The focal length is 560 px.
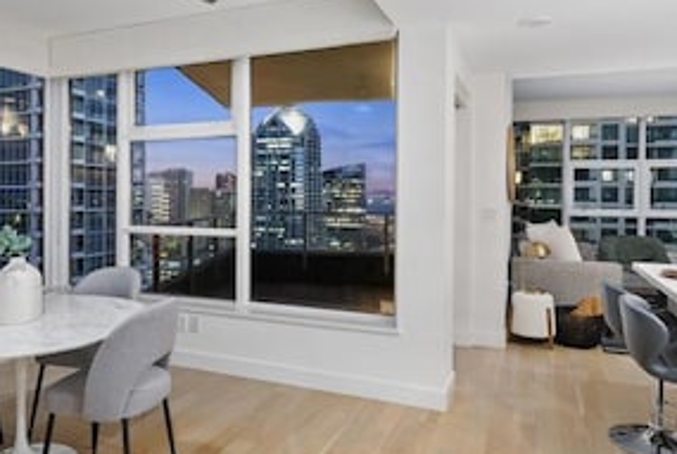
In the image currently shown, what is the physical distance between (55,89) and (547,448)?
4343 mm

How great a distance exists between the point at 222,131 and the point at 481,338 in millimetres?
2720

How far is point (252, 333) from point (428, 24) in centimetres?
234

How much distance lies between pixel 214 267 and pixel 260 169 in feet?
2.72

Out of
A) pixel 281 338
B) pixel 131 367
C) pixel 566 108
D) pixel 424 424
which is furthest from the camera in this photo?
pixel 566 108

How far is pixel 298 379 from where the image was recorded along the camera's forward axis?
3780 mm

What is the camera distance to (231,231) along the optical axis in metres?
4.04

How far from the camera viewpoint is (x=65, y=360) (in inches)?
114

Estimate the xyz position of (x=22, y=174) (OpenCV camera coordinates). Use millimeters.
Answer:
(-2604, -438, 4419)

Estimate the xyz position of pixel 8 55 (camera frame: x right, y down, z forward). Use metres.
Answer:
(-2.52, -1.30, 4.03)

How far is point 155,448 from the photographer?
285 centimetres

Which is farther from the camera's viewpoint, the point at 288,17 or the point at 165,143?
the point at 165,143

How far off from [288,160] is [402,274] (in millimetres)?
1160

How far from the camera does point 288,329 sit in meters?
3.83

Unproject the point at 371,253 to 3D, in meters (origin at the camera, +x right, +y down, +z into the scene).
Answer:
(0.20, 0.16, 3.89)

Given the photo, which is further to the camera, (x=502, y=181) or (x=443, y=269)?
(x=502, y=181)

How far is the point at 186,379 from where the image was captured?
387 cm

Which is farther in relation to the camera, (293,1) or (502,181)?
(502,181)

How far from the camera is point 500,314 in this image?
483 cm

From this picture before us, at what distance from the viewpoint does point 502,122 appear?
16.3ft

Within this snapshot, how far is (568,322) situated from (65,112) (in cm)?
453

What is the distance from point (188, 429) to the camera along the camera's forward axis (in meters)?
3.08

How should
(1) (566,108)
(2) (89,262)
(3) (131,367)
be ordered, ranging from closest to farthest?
(3) (131,367), (2) (89,262), (1) (566,108)
